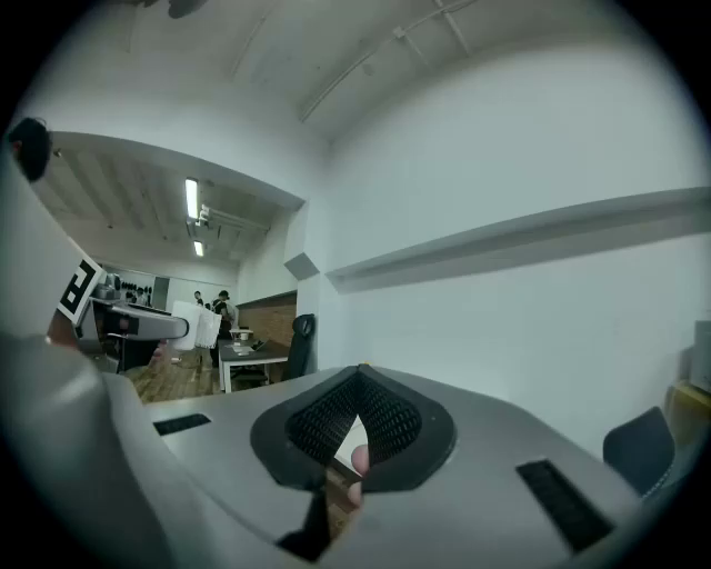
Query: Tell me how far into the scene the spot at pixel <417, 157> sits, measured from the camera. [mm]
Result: The camera is 784 mm from the spot at pixel <417, 157>.
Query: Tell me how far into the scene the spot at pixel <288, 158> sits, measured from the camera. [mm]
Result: The camera is 1270 mm from the spot at pixel <288, 158>.
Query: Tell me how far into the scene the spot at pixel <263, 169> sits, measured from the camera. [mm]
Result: The camera is 1107 mm from the spot at pixel <263, 169>.
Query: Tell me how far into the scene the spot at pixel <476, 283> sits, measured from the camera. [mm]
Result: The camera is 678 mm from the spot at pixel <476, 283>.
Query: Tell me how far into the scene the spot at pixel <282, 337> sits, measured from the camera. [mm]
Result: The camera is 2097 mm from the spot at pixel <282, 337>.
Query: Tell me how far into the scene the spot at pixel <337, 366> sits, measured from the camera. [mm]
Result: The camera is 1228 mm from the spot at pixel <337, 366>.
